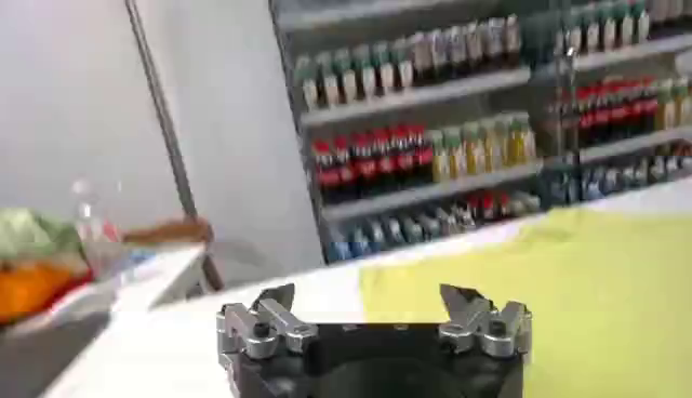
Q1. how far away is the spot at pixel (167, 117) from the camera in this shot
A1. The depth is 174.2 cm.

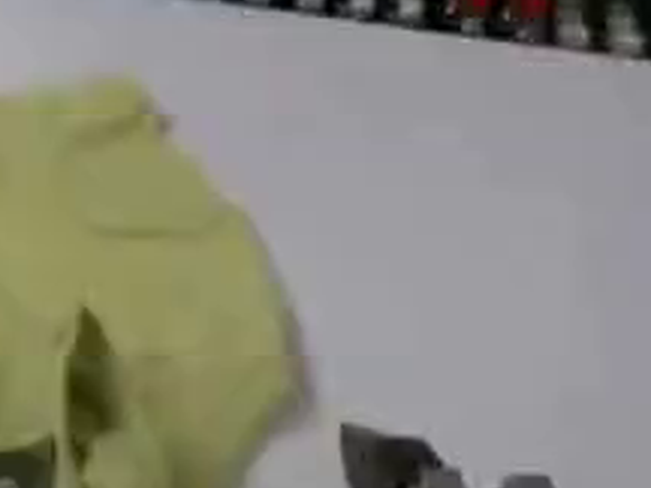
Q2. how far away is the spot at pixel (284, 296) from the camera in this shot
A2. The depth is 40.2 cm.

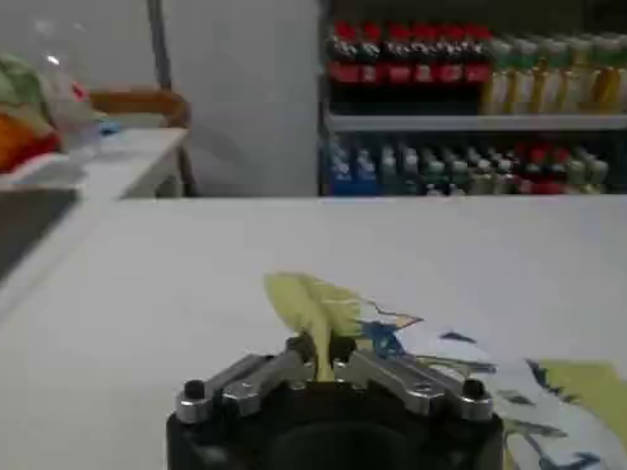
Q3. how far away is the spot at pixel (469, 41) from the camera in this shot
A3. The depth is 119.9 cm.

